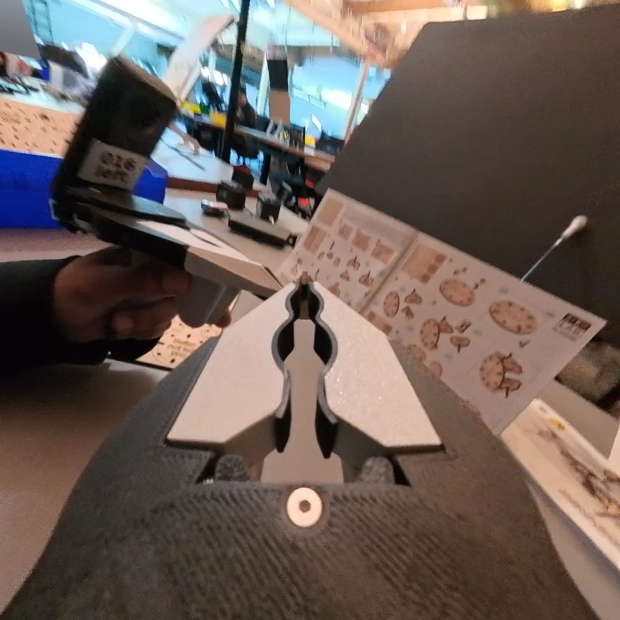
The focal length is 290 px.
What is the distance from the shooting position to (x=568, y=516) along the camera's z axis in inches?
10.17

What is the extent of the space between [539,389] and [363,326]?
0.796 ft

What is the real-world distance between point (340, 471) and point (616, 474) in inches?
12.29

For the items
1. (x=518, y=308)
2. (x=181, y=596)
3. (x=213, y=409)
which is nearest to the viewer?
(x=181, y=596)

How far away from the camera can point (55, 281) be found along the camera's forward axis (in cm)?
20.0

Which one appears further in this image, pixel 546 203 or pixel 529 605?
pixel 546 203

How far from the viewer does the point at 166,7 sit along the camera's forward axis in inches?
182.68

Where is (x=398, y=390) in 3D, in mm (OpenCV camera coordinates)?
(23, 22, 77)

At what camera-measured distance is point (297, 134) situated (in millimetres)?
2566

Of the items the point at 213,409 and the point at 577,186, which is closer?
the point at 213,409

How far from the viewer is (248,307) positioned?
0.39m

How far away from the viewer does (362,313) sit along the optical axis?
363 millimetres

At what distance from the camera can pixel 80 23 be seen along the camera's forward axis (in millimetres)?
4238

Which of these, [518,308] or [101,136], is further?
[518,308]

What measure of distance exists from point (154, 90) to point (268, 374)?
0.21m

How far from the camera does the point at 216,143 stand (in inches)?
158.68

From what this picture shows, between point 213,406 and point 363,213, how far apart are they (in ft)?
1.20

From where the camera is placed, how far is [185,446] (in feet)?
0.21

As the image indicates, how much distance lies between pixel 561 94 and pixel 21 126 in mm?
754

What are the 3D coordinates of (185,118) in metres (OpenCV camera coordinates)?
(-1.693, -2.616, 3.891)

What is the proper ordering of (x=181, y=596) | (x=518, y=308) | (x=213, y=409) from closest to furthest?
(x=181, y=596) → (x=213, y=409) → (x=518, y=308)

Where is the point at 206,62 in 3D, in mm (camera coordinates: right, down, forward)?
(-1734, -4159, 4804)

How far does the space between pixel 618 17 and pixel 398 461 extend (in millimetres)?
476
